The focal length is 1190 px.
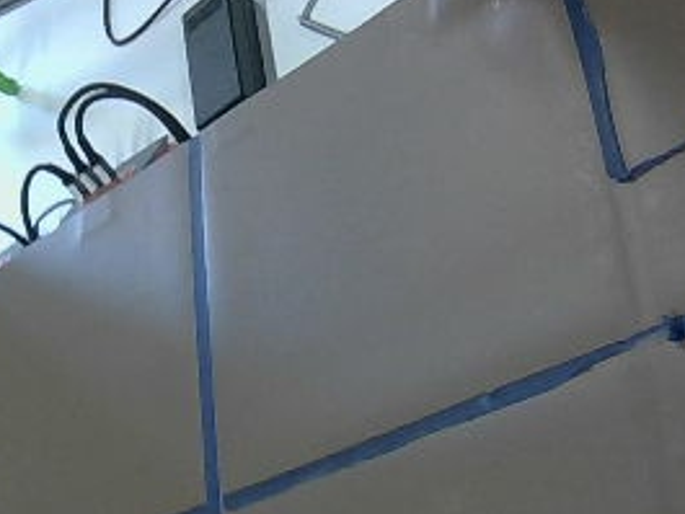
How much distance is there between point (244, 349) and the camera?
0.64m

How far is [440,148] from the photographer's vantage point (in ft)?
1.97

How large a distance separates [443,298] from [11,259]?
37.7cm

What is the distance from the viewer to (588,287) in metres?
0.52

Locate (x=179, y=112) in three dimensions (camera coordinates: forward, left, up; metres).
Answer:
(0.870, 0.117, 0.104)

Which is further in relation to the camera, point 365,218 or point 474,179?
point 365,218

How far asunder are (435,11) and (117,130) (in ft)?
1.02

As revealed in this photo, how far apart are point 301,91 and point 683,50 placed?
0.22 metres

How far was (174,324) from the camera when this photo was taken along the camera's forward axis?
0.69m

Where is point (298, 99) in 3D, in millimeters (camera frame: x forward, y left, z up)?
(682, 25, 87)

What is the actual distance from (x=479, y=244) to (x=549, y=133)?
0.06 meters

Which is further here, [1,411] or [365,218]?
[1,411]

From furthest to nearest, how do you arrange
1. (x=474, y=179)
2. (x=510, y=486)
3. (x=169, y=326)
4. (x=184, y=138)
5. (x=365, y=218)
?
(x=184, y=138), (x=169, y=326), (x=365, y=218), (x=474, y=179), (x=510, y=486)

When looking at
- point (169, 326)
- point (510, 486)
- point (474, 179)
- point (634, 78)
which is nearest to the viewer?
point (510, 486)

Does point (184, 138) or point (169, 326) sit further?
point (184, 138)

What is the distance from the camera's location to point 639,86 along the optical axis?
539 millimetres

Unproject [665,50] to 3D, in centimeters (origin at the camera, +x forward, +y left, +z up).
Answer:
(53.7, -13.4, 8.6)

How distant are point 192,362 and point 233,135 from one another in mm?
138

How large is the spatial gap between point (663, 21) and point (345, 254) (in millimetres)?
181

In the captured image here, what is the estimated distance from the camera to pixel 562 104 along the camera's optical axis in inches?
22.15

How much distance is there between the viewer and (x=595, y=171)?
21.17 inches

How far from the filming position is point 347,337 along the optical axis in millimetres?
596

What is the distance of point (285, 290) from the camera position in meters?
0.64
